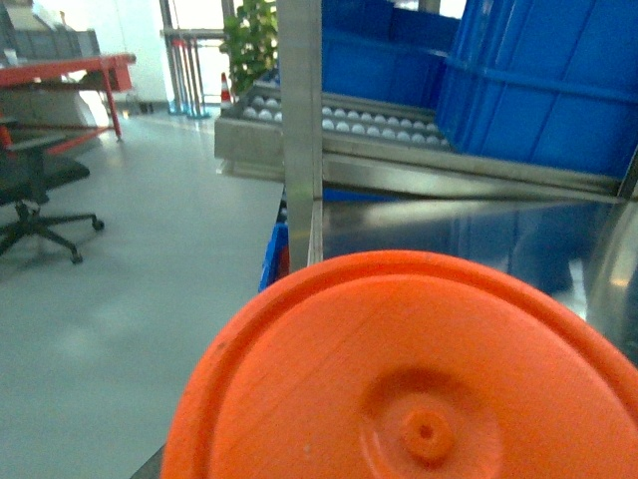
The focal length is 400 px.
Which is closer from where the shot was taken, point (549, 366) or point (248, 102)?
point (549, 366)

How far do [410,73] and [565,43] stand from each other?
52.0cm

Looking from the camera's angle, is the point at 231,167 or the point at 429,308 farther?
the point at 231,167

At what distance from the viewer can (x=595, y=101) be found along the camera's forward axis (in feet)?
2.383

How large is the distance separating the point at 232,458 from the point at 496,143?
82.9 cm

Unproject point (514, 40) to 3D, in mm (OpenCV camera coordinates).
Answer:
(330, -362, 690)

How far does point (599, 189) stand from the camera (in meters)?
0.760

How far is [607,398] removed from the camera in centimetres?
7.5

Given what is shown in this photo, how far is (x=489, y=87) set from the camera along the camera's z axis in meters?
0.725

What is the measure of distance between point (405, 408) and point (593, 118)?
872mm

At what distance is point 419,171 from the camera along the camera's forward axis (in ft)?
2.369

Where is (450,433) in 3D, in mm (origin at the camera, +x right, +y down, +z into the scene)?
(22, 33, 71)

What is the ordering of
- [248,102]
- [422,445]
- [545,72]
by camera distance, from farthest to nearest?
1. [248,102]
2. [545,72]
3. [422,445]

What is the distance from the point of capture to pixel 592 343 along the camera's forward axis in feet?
0.269

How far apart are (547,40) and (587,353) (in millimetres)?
789

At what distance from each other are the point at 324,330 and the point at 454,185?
2.281 feet

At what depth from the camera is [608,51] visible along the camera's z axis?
68.8cm

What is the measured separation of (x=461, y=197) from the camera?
740mm

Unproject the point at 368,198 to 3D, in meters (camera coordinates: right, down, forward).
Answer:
(0.081, -0.095, 0.758)

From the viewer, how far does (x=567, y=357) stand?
0.263 ft

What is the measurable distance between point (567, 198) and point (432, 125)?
45.8 cm

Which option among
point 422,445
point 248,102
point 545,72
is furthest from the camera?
point 248,102

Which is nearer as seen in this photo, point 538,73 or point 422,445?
point 422,445
